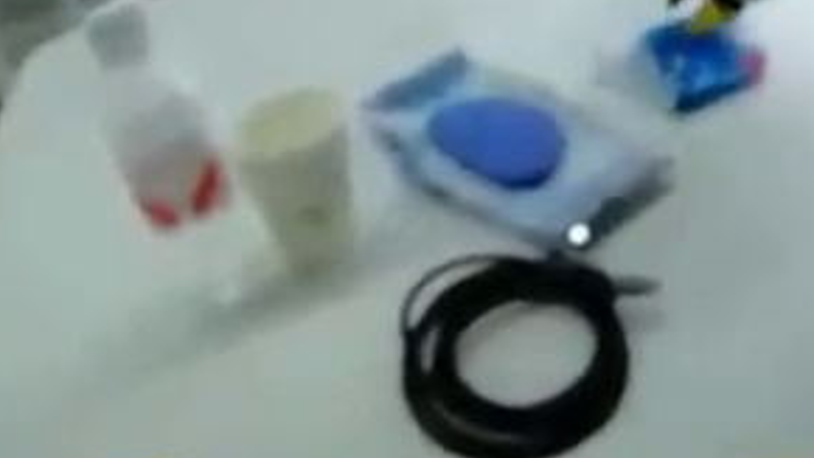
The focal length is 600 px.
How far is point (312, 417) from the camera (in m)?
0.26
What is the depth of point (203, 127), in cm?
27.9
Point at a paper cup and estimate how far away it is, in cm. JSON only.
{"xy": [293, 155], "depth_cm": 29.2}
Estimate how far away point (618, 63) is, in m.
0.50
